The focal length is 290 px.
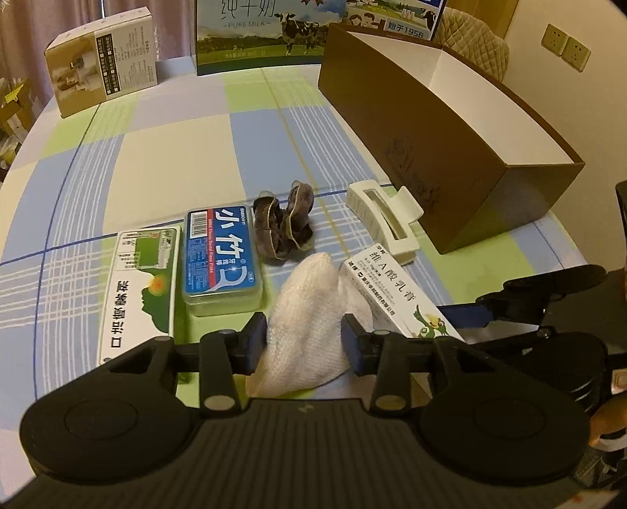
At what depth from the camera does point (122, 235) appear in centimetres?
19.5

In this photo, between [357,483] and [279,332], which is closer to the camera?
[357,483]

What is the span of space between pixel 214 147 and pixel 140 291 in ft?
0.654

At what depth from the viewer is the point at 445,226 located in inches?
9.88

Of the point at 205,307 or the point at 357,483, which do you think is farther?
the point at 205,307

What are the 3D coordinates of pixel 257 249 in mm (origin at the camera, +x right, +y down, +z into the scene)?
(-38, -1, 218)

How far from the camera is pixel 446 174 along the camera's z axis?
0.767 ft

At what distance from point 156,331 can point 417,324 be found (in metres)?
0.174

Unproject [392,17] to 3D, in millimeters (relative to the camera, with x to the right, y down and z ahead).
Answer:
(171, -474, 438)

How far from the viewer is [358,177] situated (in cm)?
31.3

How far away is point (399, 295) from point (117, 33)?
0.499 metres

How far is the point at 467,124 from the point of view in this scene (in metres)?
0.194

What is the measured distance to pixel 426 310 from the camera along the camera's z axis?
200 mm

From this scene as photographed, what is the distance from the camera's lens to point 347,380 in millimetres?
187

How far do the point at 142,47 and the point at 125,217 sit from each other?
0.994 feet

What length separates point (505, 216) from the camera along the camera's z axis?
0.825ft

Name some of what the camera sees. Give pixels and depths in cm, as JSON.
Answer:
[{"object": "bunched white cloth", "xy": [309, 297], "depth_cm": 13.9}, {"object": "beige product box", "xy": [102, 66], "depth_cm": 29.6}, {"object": "green-and-white box", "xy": [137, 285], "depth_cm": 17.4}, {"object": "blue floss case", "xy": [221, 258], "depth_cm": 19.7}, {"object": "brown scrunchie", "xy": [282, 227], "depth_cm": 20.5}]

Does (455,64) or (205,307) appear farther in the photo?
(455,64)
